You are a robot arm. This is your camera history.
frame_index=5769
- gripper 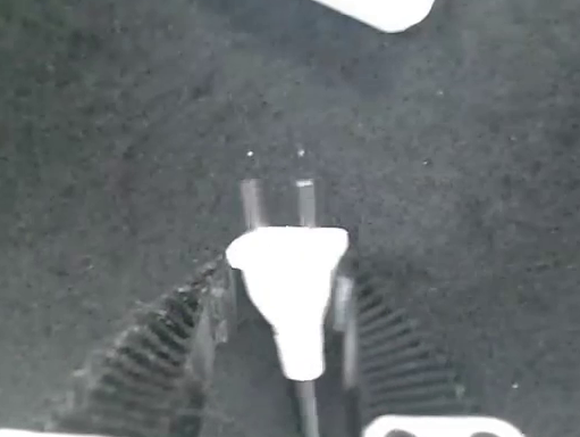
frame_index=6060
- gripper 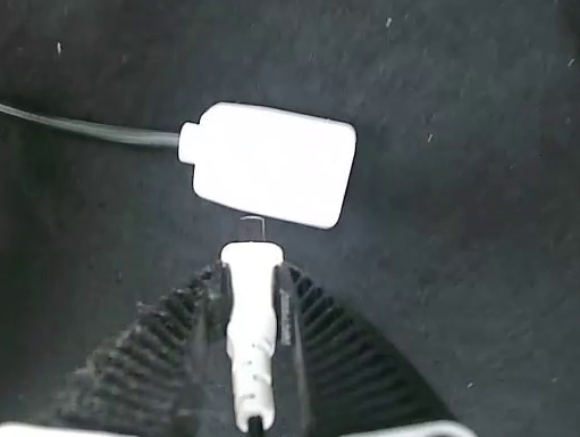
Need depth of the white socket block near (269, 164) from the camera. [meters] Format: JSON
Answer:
{"answer_m": 0.158}
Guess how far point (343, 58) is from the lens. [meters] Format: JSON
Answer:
{"answer_m": 0.165}
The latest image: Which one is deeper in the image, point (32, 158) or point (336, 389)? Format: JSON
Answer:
{"answer": "point (32, 158)"}
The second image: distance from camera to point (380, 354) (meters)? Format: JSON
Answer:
{"answer_m": 0.098}
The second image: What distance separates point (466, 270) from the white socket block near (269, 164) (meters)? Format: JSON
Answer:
{"answer_m": 0.089}
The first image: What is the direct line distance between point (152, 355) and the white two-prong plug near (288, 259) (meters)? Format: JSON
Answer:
{"answer_m": 0.037}
